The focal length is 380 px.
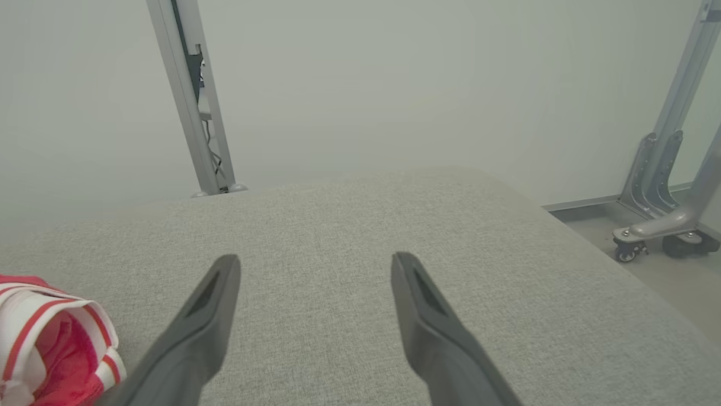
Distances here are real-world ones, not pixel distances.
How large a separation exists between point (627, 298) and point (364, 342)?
19.7 cm

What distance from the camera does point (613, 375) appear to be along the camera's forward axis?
22.9 cm

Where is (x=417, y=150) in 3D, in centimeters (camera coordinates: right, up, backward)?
(11.3, 10.6, -80.8)

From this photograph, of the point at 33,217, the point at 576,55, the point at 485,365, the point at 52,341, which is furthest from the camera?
the point at 576,55

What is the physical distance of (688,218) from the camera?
86.1cm

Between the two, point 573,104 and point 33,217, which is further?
point 573,104

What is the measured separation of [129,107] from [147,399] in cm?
69.1

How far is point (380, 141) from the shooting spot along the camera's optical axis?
2.548 feet

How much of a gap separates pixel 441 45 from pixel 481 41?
75mm

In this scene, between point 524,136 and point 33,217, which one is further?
point 524,136

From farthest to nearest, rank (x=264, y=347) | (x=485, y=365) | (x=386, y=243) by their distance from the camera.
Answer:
(x=386, y=243) > (x=264, y=347) > (x=485, y=365)

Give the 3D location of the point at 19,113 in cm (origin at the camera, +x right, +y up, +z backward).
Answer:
(-56.8, 15.3, -56.2)

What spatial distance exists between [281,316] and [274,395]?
60 millimetres

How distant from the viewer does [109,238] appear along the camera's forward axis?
34.3 cm

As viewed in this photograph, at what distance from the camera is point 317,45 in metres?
0.66

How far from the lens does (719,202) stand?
82.0 cm

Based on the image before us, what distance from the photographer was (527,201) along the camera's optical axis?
1.418ft

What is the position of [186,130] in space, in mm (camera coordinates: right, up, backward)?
(-317, 133, -661)

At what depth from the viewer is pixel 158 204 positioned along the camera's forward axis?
41.3cm

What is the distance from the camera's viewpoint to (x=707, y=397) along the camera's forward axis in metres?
0.22

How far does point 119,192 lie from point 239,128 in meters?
0.26

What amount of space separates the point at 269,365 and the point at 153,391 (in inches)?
6.95
